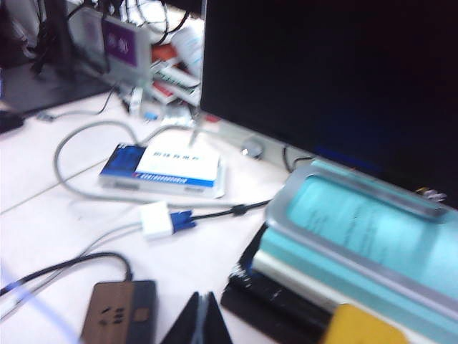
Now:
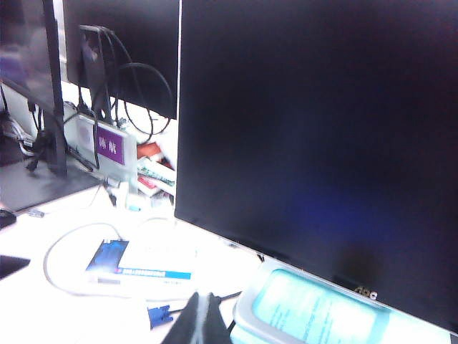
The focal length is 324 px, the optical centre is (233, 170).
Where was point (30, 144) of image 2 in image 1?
[33, 45]
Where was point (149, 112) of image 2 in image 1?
[164, 4]
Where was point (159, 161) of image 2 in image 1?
[176, 65]
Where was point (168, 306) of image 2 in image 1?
[190, 212]
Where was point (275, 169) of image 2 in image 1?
[333, 35]
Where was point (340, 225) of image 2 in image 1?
[412, 109]
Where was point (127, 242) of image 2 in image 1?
[143, 148]
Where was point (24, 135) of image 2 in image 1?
[27, 35]
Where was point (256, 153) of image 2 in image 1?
[310, 13]
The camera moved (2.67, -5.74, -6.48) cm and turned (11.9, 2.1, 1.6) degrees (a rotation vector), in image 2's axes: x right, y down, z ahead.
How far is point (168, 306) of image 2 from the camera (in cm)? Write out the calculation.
Match in image 1: (190, 212)
Lens distortion: small
Without the rotation = (190, 212) rotated by (-11.9, -2.1, -1.6) degrees = (178, 285)
Shift in y = 285 − 306 = -21 px
Pixels from centre = 285 − 170 = 115 px
Depth = (focal length × move down − pixels from centre × move ahead) / shift = (324 × (-5.74) − 115 × (-6.48)) / (-21) = (-1859.76 − (-745.2)) / (-21) = -1114.56 / (-21) = 53.1 cm
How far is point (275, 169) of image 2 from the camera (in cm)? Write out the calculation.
Match in image 1: (333, 35)
Lens distortion: small
Without the rotation = (333, 35) rotated by (-11.9, -2.1, -1.6) degrees = (312, 107)
Shift in y = 107 − 169 = -62 px
Pixels from centre = 107 − 170 = -63 px
Depth = (focal length × move down − pixels from centre × move ahead) / shift = (324 × (-5.74) − (-63) × (-6.48)) / (-62) = (-1859.76 − 408.24) / (-62) = -2268 / (-62) = 36.6 cm
